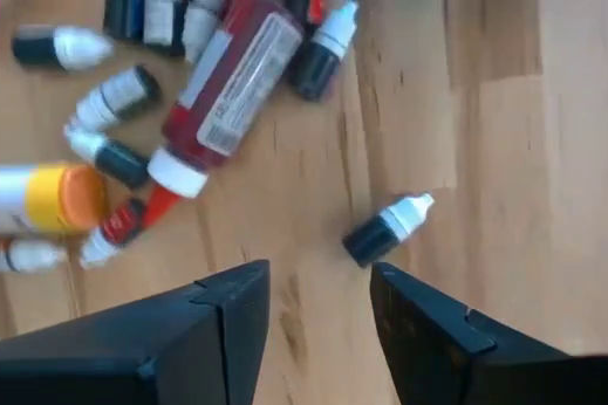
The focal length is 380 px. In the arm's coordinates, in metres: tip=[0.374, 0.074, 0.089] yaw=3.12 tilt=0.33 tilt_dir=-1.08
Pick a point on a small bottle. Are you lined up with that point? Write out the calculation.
Small bottle: at (393, 226)
Going straight down, the gripper lands at: (340, 234)
Gap right in the picture ≈ 0.026 m
Gap up in the picture ≈ 0.007 m
Picture right, in the arm's axes = (cos(yaw), sin(yaw)) = (cos(3.12), sin(3.12)) = (-1.000, 0.022)
Picture up, in the arm's axes = (-sin(yaw), cos(yaw)) = (-0.022, -1.000)
Move = gap right * picture right + gap up * picture up = 0.026 * (-1.000, 0.022) + 0.007 * (-0.022, -1.000) = (-0.026, -0.006) m
Goal = tip + move = (0.374, 0.074) + (-0.026, -0.006) = (0.348, 0.068) m
Length of the move = sqrt((-0.026)^2 + (-0.006)^2) = 0.027 m
Lined up (within 0.02 m)? 0.027 >= 0.02, so no
